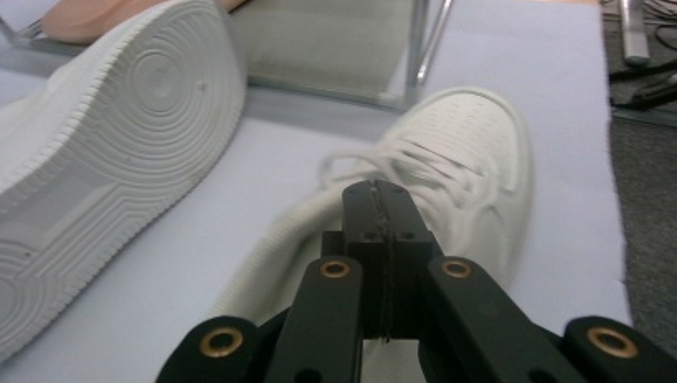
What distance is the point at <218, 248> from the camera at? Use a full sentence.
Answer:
From the viewpoint of this photo, the point at <218, 248> is 24.4cm away.
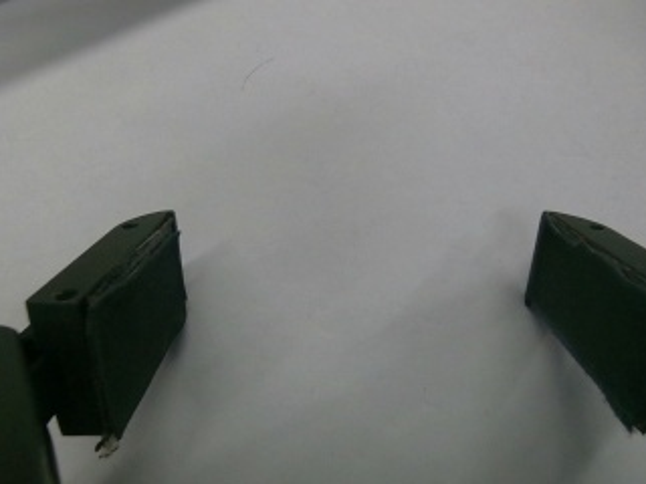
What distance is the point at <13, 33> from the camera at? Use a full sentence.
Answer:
From the viewpoint of this photo, the point at <13, 33> is 14.0cm away.
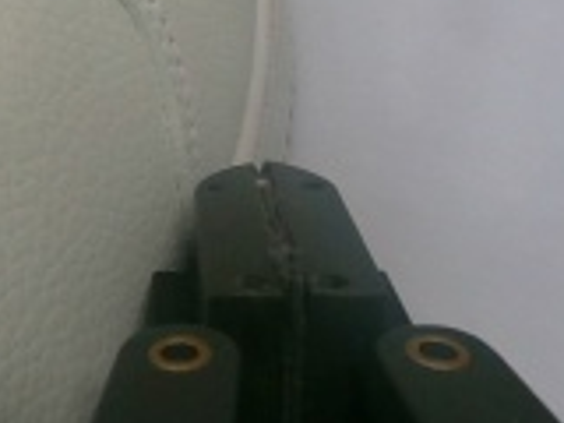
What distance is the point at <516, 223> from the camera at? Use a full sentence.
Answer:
From the viewpoint of this photo, the point at <516, 223> is 14.7cm away.
